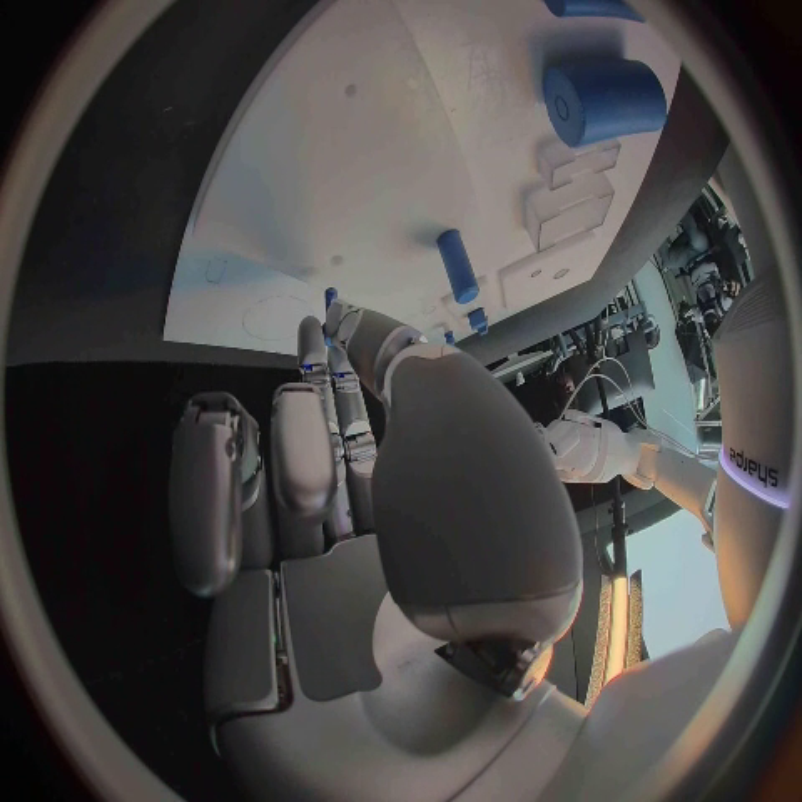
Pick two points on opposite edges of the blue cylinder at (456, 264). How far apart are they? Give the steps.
Actual span ~ 4.1 cm
Edge pixels: (446, 232), (469, 300)
Apparent span = sqrt((469 - 446)**2 + (300 - 232)**2) = 72 px
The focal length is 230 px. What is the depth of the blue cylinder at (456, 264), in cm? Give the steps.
Depth = focal length * actual span / apparent span = 230 * 4.1 / 72 = 13.1 cm
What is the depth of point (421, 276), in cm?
18.2
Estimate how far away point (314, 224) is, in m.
0.11
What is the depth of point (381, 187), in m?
0.10
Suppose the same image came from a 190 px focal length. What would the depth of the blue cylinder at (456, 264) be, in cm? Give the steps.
Depth = focal length * actual span / apparent span = 190 * 4.1 / 72 = 10.8 cm
